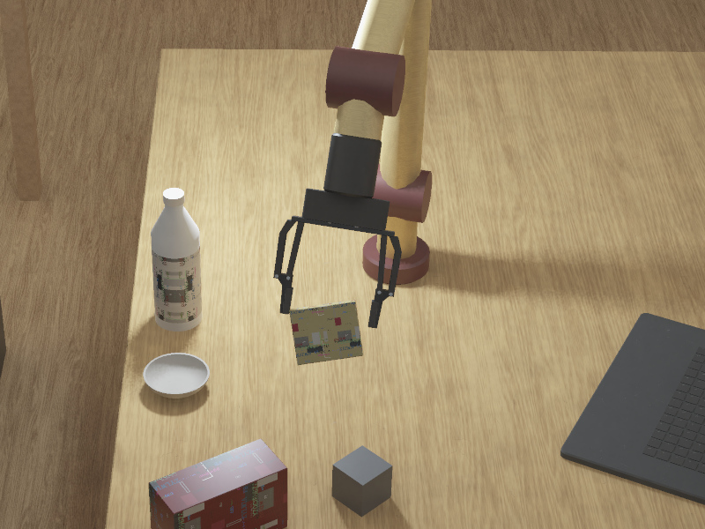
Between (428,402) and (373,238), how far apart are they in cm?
36.3

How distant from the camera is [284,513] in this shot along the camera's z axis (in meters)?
2.16

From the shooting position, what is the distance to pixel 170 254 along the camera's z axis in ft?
7.97

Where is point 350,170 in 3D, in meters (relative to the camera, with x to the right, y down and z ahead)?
(-0.003, -0.117, 2.139)

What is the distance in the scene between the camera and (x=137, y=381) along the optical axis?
2411mm

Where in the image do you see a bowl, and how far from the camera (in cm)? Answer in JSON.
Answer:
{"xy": [176, 375], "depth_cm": 241.8}

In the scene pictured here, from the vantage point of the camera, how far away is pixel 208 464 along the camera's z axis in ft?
6.96

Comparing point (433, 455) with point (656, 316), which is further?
point (656, 316)

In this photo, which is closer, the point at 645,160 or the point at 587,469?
the point at 587,469

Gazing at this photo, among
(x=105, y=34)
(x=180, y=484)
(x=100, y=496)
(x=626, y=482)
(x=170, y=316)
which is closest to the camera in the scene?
(x=180, y=484)

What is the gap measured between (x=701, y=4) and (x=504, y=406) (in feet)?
9.76

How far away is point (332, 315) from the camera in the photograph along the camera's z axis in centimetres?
217.3

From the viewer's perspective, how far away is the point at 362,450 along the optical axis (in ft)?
7.28

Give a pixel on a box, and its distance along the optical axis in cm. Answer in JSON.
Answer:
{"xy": [326, 332], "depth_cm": 217.5}

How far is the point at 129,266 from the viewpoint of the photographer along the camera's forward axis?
3.90 meters

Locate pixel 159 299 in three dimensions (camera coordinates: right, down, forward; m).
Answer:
(-0.279, 0.051, 2.486)

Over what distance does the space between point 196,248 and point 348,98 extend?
1.380 ft

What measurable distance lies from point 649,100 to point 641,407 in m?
0.90

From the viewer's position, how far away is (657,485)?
224.8 centimetres
